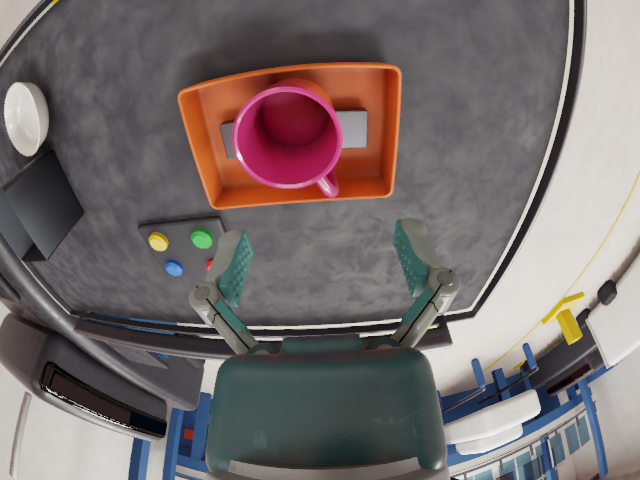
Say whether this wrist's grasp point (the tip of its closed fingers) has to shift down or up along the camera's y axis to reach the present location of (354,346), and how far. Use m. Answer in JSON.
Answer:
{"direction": "down", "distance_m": 0.030}

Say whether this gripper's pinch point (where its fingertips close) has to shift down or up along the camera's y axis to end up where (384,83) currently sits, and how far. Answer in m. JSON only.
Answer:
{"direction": "up", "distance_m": 0.170}

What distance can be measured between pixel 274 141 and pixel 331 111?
4.40 inches

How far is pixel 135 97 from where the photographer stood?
0.741 feet

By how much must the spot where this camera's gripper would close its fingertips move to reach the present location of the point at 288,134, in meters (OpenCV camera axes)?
(-0.035, -0.111, 0.135)

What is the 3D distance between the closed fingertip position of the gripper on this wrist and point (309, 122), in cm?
17.6

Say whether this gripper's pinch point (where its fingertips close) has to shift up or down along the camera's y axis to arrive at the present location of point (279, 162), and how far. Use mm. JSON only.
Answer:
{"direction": "up", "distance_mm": 73}

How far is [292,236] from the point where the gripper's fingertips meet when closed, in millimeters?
274

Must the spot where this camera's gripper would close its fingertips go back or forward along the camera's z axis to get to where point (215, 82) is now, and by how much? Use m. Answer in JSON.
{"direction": "forward", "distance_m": 0.072}

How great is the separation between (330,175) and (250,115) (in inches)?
4.00

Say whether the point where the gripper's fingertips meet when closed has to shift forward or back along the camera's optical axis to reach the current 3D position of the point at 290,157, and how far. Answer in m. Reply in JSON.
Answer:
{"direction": "forward", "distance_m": 0.127}

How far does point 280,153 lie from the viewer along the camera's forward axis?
0.818 feet

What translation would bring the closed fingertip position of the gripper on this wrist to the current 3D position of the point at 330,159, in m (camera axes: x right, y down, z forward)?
(0.008, -0.063, 0.078)

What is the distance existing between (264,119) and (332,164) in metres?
0.107

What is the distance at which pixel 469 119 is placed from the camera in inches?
10.26

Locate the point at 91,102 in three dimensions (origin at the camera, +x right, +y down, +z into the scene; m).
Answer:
(-0.321, -0.193, 0.213)

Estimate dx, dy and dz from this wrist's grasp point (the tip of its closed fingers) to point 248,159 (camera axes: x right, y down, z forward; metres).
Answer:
(-0.061, -0.066, 0.080)

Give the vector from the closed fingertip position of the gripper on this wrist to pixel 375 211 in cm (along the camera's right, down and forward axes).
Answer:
(8.0, -3.9, 24.1)

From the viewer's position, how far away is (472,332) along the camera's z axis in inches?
109.13

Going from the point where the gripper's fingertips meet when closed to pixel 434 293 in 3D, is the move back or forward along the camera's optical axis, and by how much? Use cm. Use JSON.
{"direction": "back", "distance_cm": 3.8}
